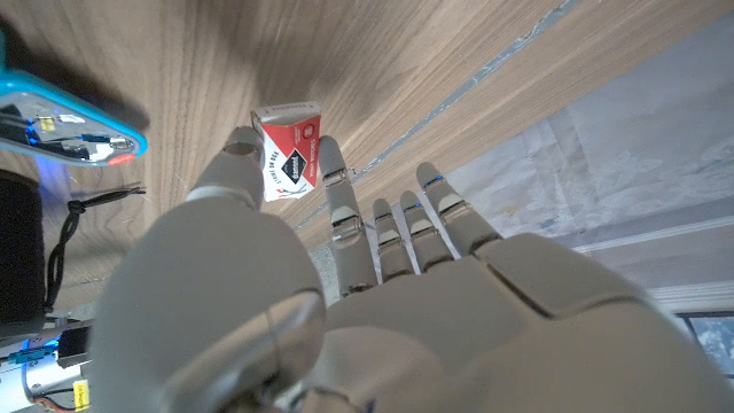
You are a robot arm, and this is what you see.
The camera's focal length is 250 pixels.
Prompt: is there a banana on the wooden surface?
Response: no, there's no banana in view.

Prompt: Between the point @ (69, 115) and the point at (323, 210), how far is it? I need it in millimetres.
Response: 401

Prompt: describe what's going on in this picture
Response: a grey robot hand is reaching over a wood-grain surface, with a small red and white box between its thumb and index finger. off to the left there's a blue-rimmed object with electronics showing, plus a dark object with a black cord. a pale grey floor shows on the right.

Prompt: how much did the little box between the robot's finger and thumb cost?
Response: i can't tell what it cost from the photo.

Prompt: Pick the nearer of the point @ (69, 115) and the point at (182, 110).
Response: point @ (69, 115)

